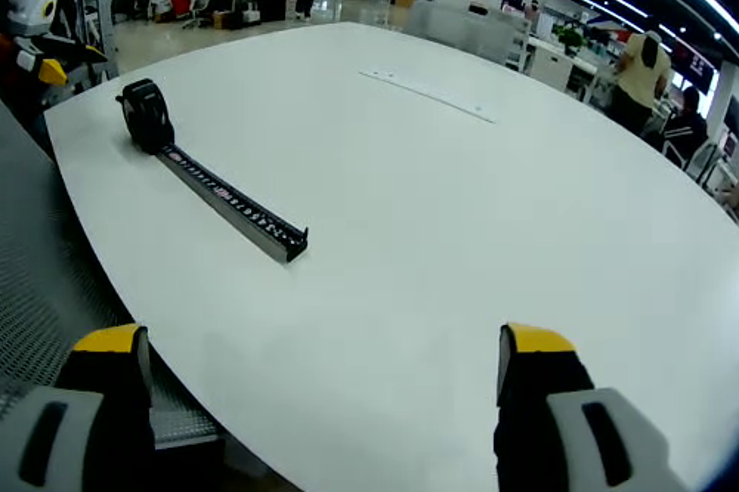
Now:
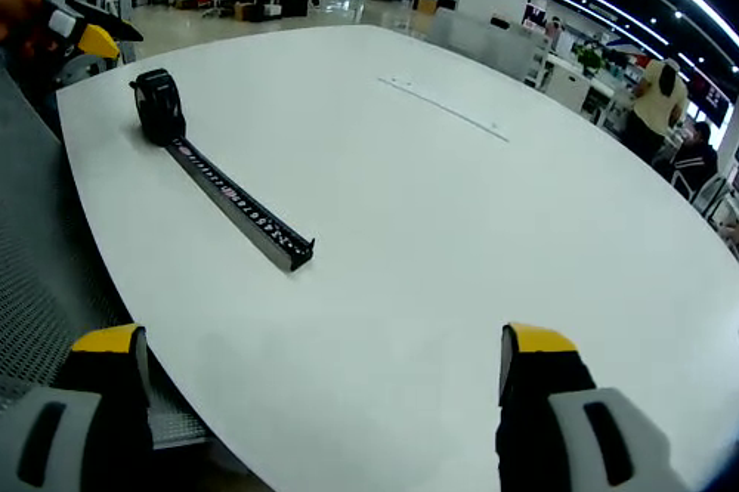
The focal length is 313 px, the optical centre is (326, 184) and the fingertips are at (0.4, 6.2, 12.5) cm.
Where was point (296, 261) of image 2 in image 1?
[291, 251]
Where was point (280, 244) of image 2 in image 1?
[274, 237]
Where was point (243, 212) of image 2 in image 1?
[236, 209]
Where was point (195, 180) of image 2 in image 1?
[187, 184]
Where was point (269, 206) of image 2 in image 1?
[262, 202]
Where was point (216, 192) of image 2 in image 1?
[209, 193]
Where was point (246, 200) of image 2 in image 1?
[238, 198]
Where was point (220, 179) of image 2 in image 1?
[212, 180]
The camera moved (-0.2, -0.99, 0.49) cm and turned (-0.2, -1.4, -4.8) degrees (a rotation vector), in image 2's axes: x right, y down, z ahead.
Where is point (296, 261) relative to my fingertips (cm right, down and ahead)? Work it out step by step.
Same point in image 1: (291, 251)
Lens distortion: small
Corrected for the turn = (291, 251) rotated by (0.2, 1.4, 4.8) degrees = (293, 247)
Shift in y = 247 - 261 = -14 px
Pixels from centre = 247 - 184 = 63 px
Depth = (focal length * move down - pixels from centre * move ahead) / shift = (313 * (-0.99) - 63 * 0.49) / (-14) = (-309.87 - 30.87) / (-14) = -340.74 / (-14) = 24.3 cm
Right of the camera = (x - centre x) * depth / focal length = (296 - 326) * 24.3 / 313 = -2.3 cm
Down from the camera = (y - centre y) * depth / focal length = (261 - 184) * 24.3 / 313 = 6.0 cm
Offset = (right, down, depth) - fingertips = (-2.3, 6.0, 24.3) - (0.4, 6.2, 12.5) = (-2.7, -0.2, 11.8) cm
Is that point where the fingertips would close? no
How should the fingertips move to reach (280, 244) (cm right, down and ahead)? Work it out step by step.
Same point in image 1: (274, 237)
Lens distortion: too large to triangulate
Depth by eye: about 24.8 cm
Right of the camera: about -3.7 cm
Down from the camera: about 4.9 cm
Offset = (right, down, depth) - fingertips = (-3.7, 4.9, 24.8) - (0.4, 6.2, 12.5) = (-4.1, -1.3, 12.3) cm
Is that point where the fingertips would close? no
